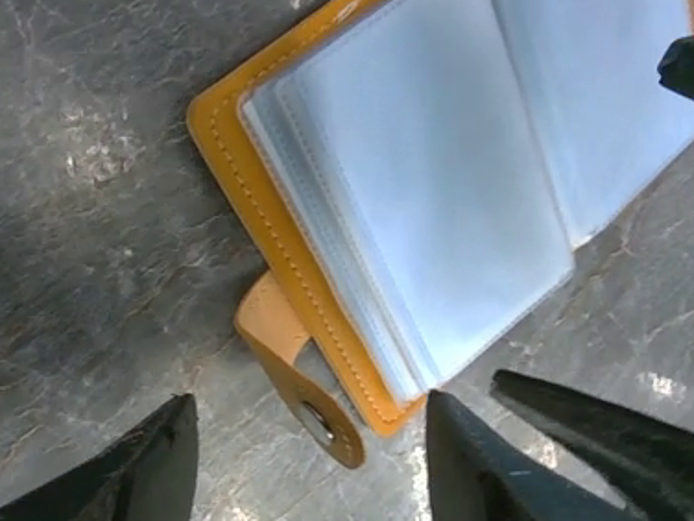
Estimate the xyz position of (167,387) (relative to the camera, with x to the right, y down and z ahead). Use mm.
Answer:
(-40, 28, 158)

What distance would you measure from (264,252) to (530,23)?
0.298 feet

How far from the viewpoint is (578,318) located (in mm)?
243

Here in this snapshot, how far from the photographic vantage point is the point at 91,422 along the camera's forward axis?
149 millimetres

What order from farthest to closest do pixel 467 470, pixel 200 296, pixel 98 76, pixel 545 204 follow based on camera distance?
1. pixel 545 204
2. pixel 200 296
3. pixel 98 76
4. pixel 467 470

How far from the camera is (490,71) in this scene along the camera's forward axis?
183mm

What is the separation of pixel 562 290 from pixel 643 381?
0.07 meters

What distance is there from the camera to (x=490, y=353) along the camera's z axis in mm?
222

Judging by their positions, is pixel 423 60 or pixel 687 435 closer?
pixel 687 435

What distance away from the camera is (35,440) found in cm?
14.3

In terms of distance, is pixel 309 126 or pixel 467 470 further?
pixel 309 126

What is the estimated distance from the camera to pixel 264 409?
175 millimetres

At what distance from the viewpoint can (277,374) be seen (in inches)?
6.58

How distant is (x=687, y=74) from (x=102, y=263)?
0.452 ft

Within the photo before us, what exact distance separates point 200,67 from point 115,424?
0.08 metres

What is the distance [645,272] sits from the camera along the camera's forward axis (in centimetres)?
26.0

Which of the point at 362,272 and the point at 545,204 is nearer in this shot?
the point at 362,272

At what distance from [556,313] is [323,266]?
10.0 cm

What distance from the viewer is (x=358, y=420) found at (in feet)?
0.64

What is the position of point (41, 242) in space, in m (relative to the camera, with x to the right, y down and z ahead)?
(-0.058, -0.003, 0.136)

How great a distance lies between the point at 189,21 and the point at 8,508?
0.10 metres

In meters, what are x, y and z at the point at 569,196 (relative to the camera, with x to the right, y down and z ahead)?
(0.064, -0.018, 0.213)

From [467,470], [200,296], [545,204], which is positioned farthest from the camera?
[545,204]
